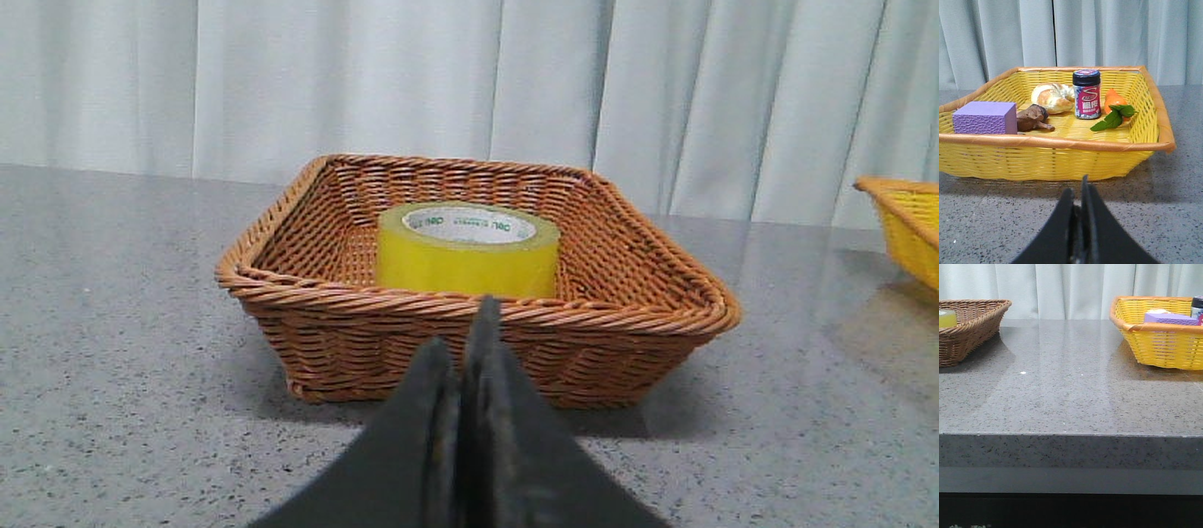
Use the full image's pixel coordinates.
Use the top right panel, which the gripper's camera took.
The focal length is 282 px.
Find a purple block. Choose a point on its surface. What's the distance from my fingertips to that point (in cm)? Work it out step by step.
Where the fingertips would meet: pixel (1082, 209), depth ≈ 11.7 cm
Purple block: pixel (985, 117), depth ≈ 32.3 cm
Ahead = object depth - fingertip depth = 32.3 - 11.7 = 20.6 cm
Right of the fingertips ≈ -10.5 cm
Down from the fingertips ≈ -4.8 cm
Distance = sqrt(ahead^2 + right^2 + down^2) = sqrt(20.6^2 + (-10.5)^2 + (-4.8)^2) = 23.6 cm
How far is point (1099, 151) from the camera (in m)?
0.257
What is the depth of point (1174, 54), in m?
0.720
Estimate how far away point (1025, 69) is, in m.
0.607
